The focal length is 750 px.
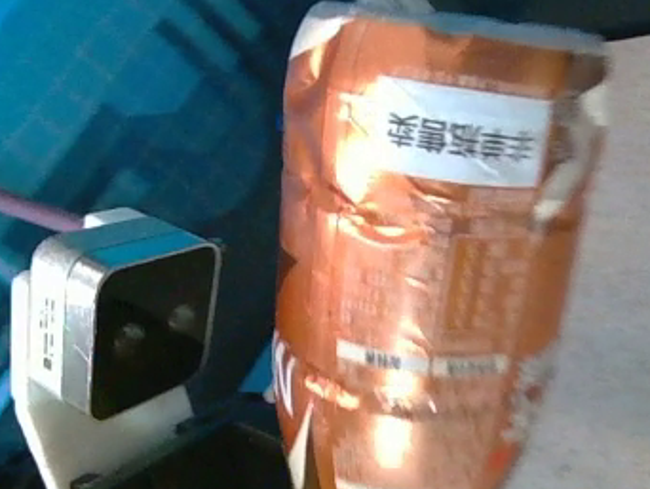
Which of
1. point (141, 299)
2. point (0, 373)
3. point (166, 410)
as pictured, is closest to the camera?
point (141, 299)

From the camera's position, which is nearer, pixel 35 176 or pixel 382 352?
pixel 382 352

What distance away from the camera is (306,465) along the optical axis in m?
0.14

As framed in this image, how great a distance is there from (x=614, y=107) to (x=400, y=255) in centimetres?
61.1

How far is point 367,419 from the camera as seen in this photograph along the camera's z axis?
0.433 ft

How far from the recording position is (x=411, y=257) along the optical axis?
4.74 inches

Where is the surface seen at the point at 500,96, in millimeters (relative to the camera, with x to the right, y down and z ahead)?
(26, -22, 111)

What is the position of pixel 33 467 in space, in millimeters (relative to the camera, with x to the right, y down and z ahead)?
(-89, 68, 227)

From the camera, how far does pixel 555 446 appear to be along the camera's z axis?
0.48 meters

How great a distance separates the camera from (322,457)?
0.14m

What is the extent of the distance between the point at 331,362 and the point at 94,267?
0.219 feet

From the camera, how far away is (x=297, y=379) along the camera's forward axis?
14.1 cm

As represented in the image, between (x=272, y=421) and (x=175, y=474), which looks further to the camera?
(x=272, y=421)

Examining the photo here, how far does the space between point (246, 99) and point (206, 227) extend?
0.15 metres

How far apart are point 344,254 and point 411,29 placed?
0.121ft

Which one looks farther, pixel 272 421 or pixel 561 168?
pixel 272 421

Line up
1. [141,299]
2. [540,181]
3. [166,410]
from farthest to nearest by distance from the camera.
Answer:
1. [166,410]
2. [141,299]
3. [540,181]

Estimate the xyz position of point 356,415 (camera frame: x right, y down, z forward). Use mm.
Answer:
(6, 31, 133)

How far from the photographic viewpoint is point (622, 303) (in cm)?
51.9

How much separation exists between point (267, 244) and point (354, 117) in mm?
750

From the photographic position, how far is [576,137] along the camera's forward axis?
116 mm

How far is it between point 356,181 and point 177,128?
2.338ft

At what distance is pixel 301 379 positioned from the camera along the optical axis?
0.14 meters
